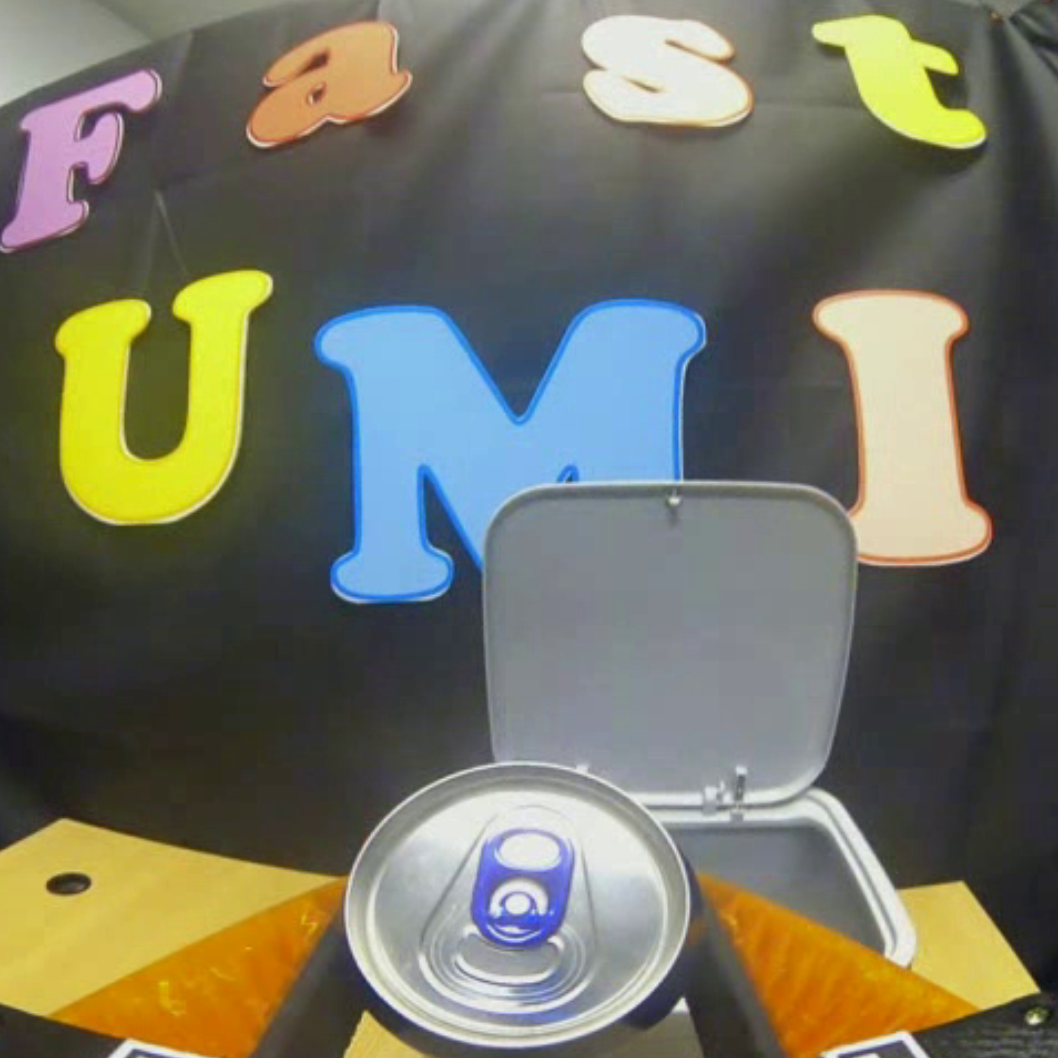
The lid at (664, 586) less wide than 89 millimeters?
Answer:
No
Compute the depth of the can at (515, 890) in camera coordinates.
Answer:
Approx. 115 millimeters
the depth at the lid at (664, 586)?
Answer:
Approx. 354 millimeters
